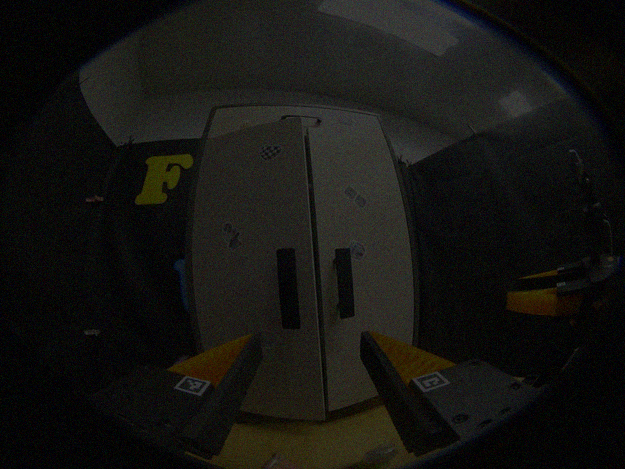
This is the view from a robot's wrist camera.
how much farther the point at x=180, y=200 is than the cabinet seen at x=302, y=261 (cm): 48
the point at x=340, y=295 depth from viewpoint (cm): 28
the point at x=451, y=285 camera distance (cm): 100
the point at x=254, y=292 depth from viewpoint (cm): 33
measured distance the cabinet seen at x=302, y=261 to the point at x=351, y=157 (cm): 27
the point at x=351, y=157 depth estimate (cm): 42
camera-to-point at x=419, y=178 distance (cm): 128
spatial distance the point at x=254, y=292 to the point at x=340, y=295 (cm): 15
